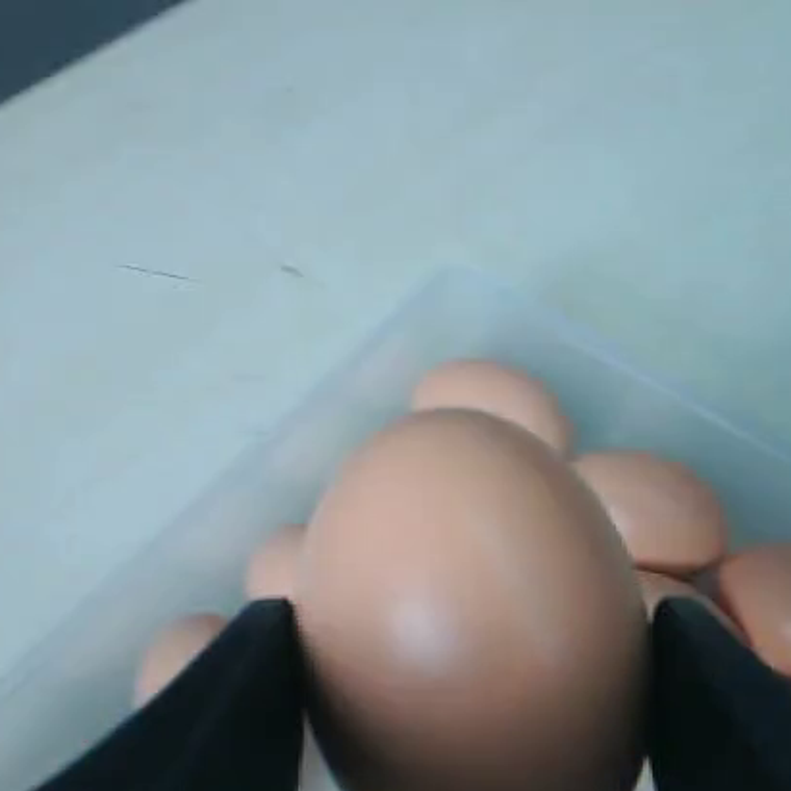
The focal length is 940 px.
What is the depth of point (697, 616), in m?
0.109
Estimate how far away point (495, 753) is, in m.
0.099
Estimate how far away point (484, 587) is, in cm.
10.1
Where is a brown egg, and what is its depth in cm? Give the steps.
Pixel: (472, 620)
Edges: (314, 678), (645, 624)
Span in pixels = sqrt((645 - 314)**2 + (678 - 624)**2) = 335 px
Actual span ~ 3.8 cm
Distance from the camera = focal length * actual span / span in pixels = 940 * 3.8 / 335 = 10.7 cm
